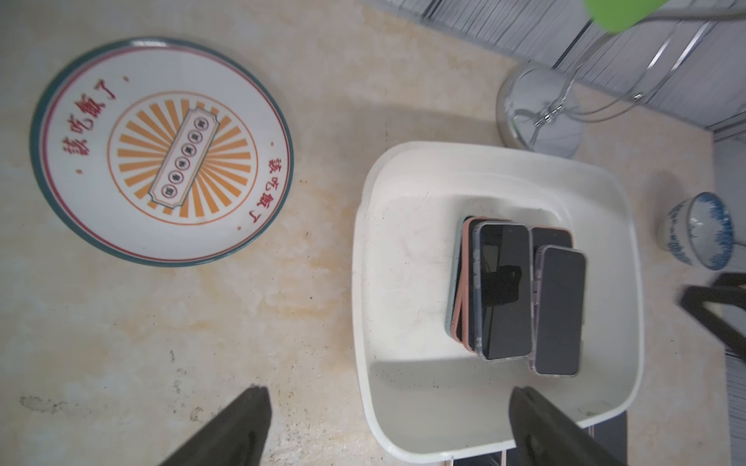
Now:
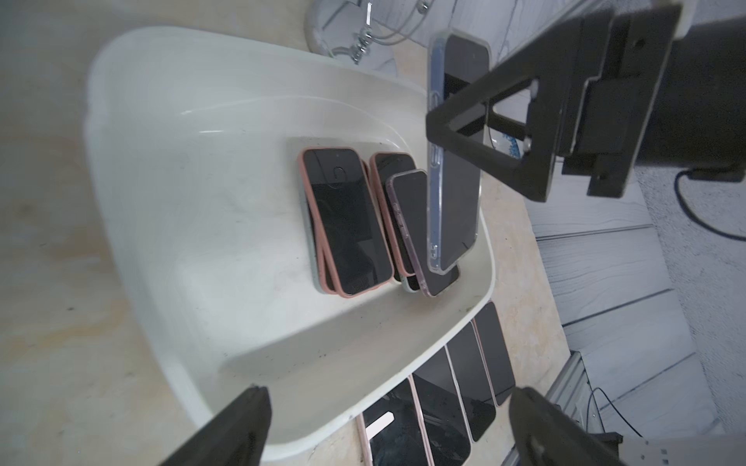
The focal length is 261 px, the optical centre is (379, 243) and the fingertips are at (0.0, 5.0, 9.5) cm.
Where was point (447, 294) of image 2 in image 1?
[569, 383]
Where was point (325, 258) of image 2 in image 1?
[461, 312]
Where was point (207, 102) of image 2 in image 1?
[413, 177]
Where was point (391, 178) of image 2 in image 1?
[544, 247]
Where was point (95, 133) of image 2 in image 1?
[360, 217]
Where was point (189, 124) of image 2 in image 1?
[396, 190]
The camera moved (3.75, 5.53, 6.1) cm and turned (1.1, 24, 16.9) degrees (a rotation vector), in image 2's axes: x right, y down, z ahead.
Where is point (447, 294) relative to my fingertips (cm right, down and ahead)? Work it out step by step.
In image 1: (569, 383)
Lens distortion: small, but non-square pixels can throw off triangulation
Depth ≈ 34.2 cm
Right of the camera ≈ 8.9 cm
Down from the camera ≈ 6.3 cm
From the fingertips = (right, down, depth) − fingertips = (8.9, 6.3, 34.2) − (0.0, 5.0, 9.5) = (8.9, 1.3, 24.7) cm
Between the fingers? no
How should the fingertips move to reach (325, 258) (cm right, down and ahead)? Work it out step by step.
In image 1: (461, 312)
Lens distortion: small, but non-square pixels can throw off triangulation
Depth ≈ 26.0 cm
Right of the camera ≈ -5.5 cm
Down from the camera ≈ 1.4 cm
From the fingertips = (right, down, depth) − fingertips = (-5.5, 1.4, 26.0) − (0.0, 5.0, 9.5) = (-5.5, -3.6, 16.5) cm
Between the fingers? no
